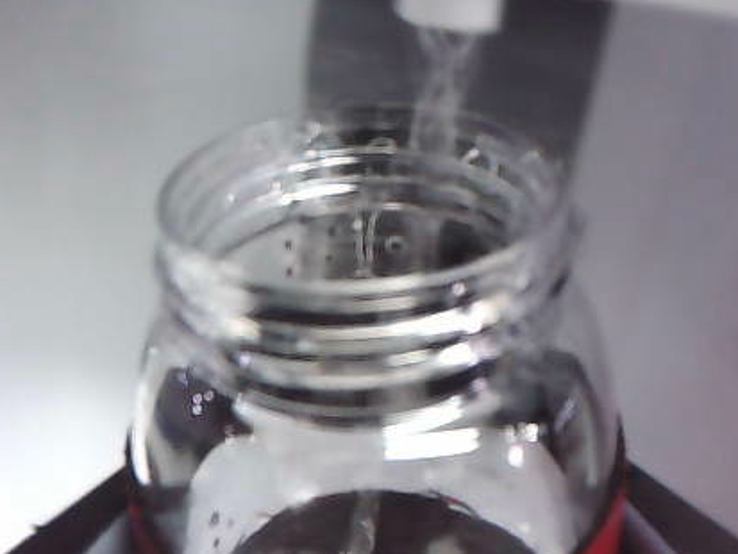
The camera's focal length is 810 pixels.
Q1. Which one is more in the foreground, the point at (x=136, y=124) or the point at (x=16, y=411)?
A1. The point at (x=136, y=124)

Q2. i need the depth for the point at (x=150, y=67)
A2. 131 mm

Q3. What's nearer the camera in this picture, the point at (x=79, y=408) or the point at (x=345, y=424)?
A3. The point at (x=345, y=424)

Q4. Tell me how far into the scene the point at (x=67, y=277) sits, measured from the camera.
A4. 172 mm

